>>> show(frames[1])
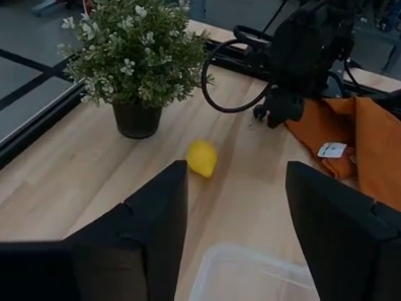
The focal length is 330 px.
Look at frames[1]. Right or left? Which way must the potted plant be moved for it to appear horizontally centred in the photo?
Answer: Right.
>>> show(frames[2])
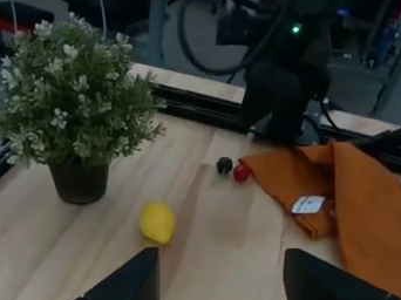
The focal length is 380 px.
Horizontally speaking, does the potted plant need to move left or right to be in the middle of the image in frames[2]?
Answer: Right.
